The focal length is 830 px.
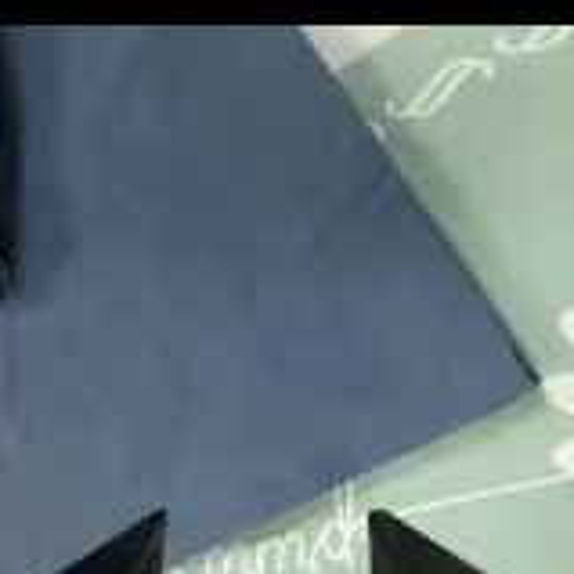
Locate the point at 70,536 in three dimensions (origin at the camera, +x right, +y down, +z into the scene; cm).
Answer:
(-10.5, 12.1, 38.9)

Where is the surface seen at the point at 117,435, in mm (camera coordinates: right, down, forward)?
(-74, 64, 354)

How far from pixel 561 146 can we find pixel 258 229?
0.104m

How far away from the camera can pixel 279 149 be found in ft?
0.912

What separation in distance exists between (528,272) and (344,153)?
0.223 feet

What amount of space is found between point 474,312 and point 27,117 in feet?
0.642

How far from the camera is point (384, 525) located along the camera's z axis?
0.596ft

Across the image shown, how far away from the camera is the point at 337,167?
26.8 centimetres

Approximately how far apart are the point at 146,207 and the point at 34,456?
15.0 centimetres

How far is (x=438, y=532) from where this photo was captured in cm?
27.8

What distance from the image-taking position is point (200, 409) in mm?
324

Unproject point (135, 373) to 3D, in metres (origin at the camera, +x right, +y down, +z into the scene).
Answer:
(-0.063, 0.036, 0.339)

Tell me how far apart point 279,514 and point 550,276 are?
0.462 ft

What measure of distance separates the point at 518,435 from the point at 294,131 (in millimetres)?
120

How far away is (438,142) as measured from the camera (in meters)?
0.249

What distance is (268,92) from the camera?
0.903 ft

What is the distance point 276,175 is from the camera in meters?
0.281

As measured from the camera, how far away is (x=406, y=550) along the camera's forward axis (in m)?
0.165
